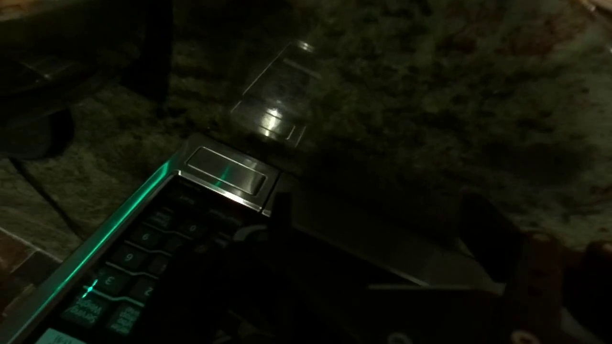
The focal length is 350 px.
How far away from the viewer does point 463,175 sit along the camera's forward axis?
30.5 cm

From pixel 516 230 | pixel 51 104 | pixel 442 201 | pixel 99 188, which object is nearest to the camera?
pixel 516 230

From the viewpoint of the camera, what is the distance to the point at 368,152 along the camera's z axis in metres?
0.313

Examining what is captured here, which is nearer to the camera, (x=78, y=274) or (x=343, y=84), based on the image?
(x=78, y=274)

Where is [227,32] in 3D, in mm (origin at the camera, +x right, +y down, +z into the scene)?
(-65, -113, 280)

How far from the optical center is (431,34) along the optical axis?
0.809ft

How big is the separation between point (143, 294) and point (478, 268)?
0.987 ft

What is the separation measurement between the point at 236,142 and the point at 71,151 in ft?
0.691

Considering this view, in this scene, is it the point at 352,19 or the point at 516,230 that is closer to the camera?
the point at 516,230

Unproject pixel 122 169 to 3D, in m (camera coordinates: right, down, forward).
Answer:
(-0.213, -0.004, 0.401)

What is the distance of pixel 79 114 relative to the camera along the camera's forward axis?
367 millimetres

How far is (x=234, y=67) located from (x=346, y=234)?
17.2 cm

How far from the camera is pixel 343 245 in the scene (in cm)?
29.4

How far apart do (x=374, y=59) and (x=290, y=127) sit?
9.5 centimetres

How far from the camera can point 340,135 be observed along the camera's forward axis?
31.0 centimetres

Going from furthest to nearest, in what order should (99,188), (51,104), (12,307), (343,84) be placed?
(12,307) → (99,188) → (343,84) → (51,104)

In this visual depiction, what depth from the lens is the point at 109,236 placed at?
0.722ft

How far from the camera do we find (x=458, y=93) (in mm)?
266

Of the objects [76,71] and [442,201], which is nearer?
[76,71]

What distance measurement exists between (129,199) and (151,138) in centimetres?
12.9

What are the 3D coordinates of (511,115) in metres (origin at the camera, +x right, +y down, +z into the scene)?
(0.154, -0.044, 0.267)

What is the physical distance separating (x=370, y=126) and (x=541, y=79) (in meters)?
0.125

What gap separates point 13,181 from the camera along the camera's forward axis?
463 mm
